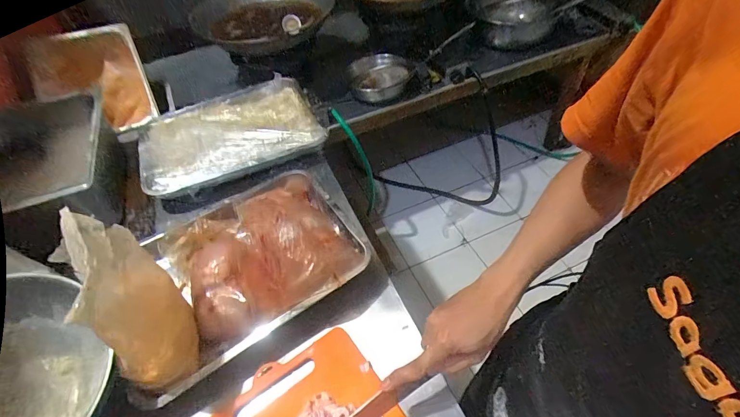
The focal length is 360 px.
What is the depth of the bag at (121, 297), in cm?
45.4
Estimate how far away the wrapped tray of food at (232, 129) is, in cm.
80.8
